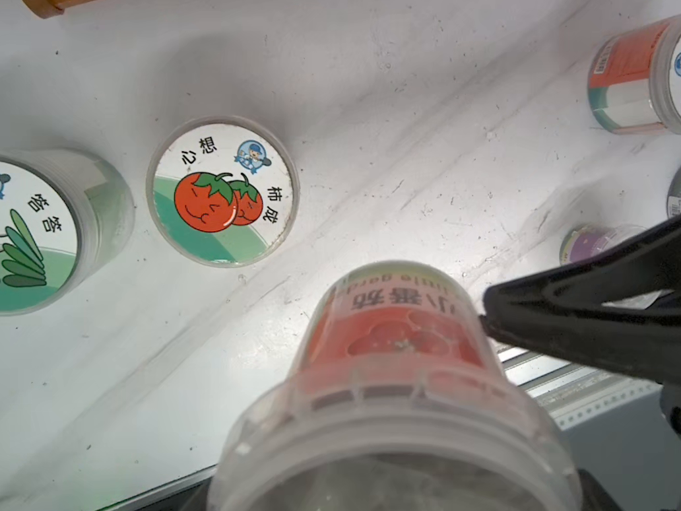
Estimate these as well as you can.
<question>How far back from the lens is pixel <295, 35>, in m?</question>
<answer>Roughly 0.325 metres from the viewpoint.</answer>
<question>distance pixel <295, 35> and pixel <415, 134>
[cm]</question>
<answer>11.5 centimetres</answer>
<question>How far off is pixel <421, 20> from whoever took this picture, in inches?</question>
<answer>About 13.1 inches from the camera.</answer>
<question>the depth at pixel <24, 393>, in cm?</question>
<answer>The depth is 36.2 centimetres.</answer>
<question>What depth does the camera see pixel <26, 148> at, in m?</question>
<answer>It's about 0.322 metres away.</answer>
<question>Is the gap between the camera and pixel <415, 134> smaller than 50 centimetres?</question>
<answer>Yes</answer>
